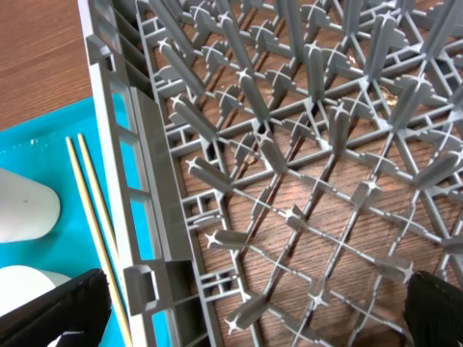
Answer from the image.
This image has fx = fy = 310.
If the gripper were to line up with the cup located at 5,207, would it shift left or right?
left
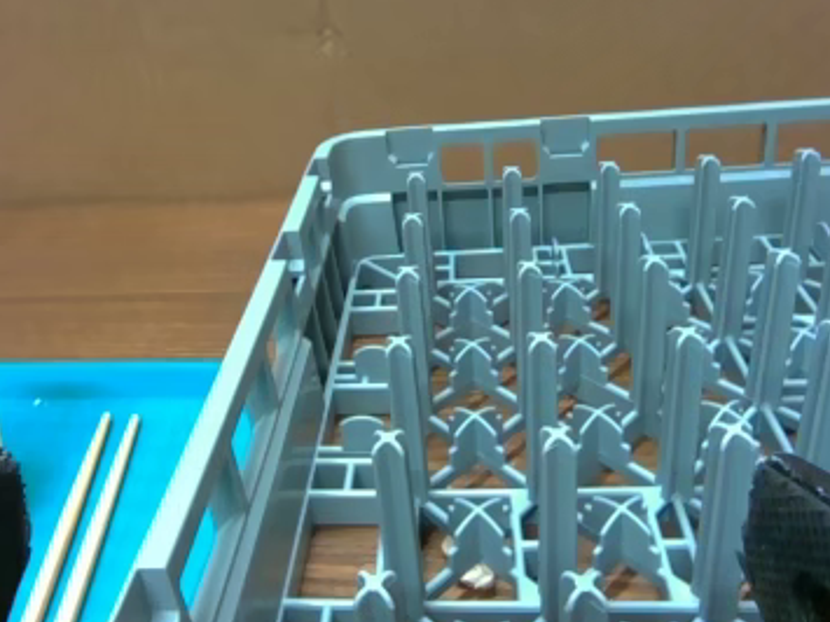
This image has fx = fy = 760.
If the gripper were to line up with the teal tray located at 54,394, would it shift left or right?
left
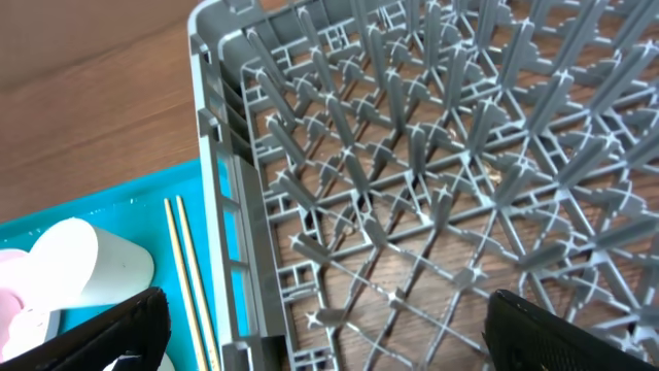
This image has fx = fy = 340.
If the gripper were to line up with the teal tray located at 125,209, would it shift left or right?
left
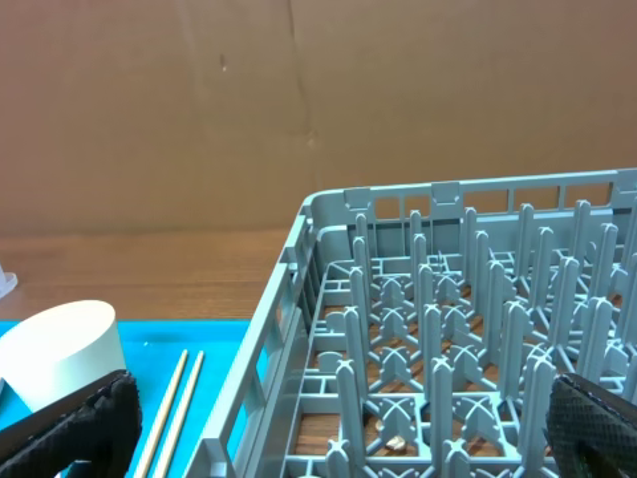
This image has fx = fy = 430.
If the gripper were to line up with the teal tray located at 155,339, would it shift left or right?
left
